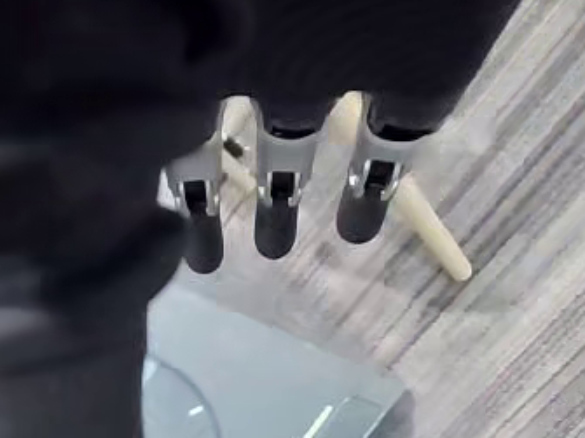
Seen from the camera, of the surface at 205,191 and the surface at 316,252 the further one is the surface at 316,252.
The distance from the camera to the surface at 570,27 is 70 cm.
When the surface at 418,88 and the surface at 557,34 are compared by camera distance, the farther is the surface at 557,34.
The surface at 110,402 sits 6 cm from the camera.
Measured in 3D, the distance from the surface at 465,351 to the surface at 418,88 is 60 cm.
The direct distance between the surface at 316,252 and the surface at 557,34 works out to 41 cm.
Seen from the camera, the surface at 465,351 lies at a depth of 62 cm.
